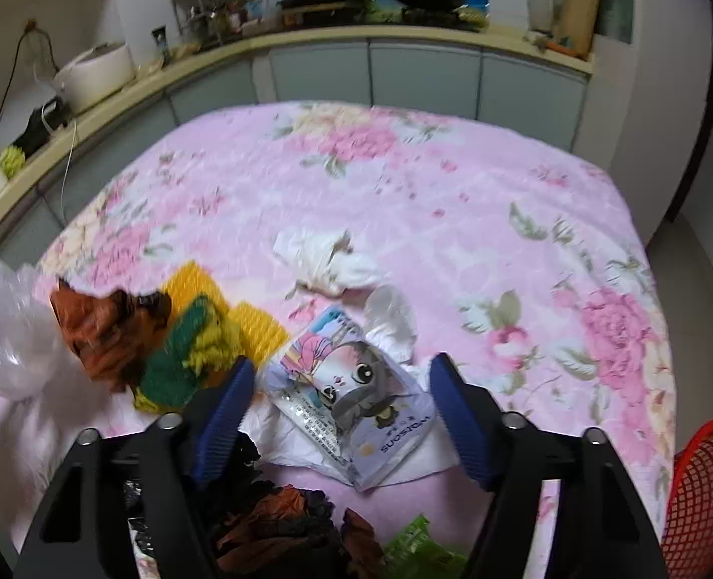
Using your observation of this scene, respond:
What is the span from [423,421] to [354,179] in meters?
0.21

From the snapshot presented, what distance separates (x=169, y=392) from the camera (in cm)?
11.2

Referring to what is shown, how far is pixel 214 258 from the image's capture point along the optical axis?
8.49 inches

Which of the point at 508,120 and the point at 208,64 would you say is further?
the point at 508,120

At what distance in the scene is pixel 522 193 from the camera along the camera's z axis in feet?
0.79

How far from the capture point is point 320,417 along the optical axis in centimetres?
11.8

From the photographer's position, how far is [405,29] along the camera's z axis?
0.69 metres

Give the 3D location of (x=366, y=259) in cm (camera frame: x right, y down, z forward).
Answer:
(0.5, -1.7, 16.9)

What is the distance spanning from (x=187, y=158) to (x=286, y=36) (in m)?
0.83

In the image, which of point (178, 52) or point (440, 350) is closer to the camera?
point (440, 350)

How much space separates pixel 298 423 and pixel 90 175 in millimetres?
683

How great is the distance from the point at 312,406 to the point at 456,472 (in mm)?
75

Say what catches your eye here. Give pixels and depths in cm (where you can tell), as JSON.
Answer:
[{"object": "crumpled white tissue", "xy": [325, 260], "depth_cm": 17.8}, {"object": "cartoon wrapper", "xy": [355, 405], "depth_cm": 10.3}, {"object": "red basket", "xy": [701, 501]}, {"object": "green-and-yellow scrubber", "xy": [185, 350], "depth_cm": 10.6}]

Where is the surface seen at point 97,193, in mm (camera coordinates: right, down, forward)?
(-555, -205, 463)

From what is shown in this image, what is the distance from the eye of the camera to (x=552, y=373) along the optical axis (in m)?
0.14

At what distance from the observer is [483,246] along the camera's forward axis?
0.670ft

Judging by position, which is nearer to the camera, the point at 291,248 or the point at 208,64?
the point at 291,248

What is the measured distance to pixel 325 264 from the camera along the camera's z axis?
17.7 centimetres
